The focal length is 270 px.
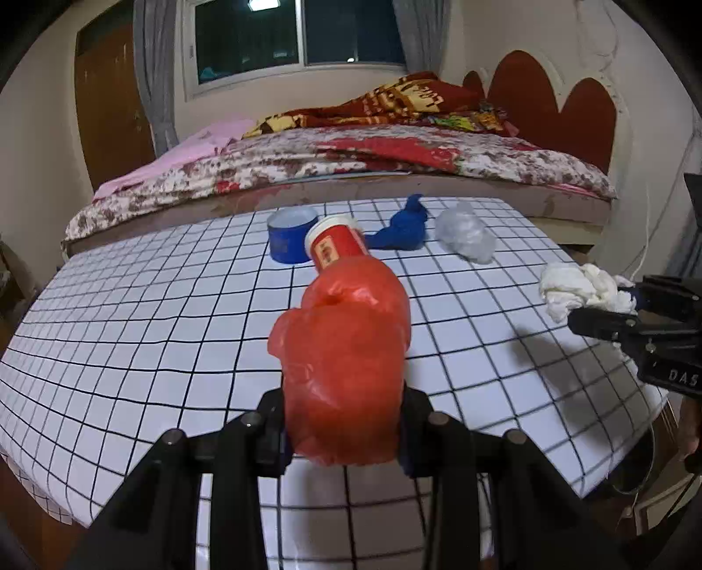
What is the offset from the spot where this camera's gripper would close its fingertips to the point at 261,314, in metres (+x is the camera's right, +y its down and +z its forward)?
(-0.086, -0.018, 0.145)

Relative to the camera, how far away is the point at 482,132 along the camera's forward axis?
3.446ft

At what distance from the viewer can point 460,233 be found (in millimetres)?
310

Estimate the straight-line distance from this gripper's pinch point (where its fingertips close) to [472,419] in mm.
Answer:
121

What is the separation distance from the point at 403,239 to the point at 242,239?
25.2cm

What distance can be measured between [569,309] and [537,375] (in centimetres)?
10.1

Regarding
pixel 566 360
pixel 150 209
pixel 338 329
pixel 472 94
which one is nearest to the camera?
pixel 338 329

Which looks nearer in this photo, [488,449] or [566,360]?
[488,449]

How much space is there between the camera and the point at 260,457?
0.217ft

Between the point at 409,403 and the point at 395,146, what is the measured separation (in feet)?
2.01

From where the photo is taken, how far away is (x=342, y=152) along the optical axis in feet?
1.67

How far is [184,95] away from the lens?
1301 millimetres

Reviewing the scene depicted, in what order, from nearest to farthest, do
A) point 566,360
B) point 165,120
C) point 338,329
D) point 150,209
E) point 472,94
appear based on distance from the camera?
1. point 338,329
2. point 566,360
3. point 150,209
4. point 472,94
5. point 165,120

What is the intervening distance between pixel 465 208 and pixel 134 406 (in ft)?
1.45

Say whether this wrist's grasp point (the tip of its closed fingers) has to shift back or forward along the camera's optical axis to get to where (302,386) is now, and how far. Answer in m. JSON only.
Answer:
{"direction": "back", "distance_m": 0.048}

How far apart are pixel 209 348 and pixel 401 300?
0.20 metres

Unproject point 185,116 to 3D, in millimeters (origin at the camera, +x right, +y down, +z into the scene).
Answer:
(-1177, -1361, 1402)

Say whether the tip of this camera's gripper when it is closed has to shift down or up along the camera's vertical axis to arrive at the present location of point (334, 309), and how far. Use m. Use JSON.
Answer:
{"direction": "up", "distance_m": 0.031}

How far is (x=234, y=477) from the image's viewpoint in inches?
2.03

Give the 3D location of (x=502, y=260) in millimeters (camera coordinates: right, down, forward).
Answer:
(222, -53, 325)

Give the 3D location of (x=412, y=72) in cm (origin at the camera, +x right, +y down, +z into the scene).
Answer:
(50.1, -162.7, 137.3)

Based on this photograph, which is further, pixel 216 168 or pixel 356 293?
pixel 216 168

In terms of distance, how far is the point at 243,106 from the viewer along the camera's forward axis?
1.47 meters

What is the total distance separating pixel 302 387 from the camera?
82 mm

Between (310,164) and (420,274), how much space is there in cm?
36.3

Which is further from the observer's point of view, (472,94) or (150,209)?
(472,94)

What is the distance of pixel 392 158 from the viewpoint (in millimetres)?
520
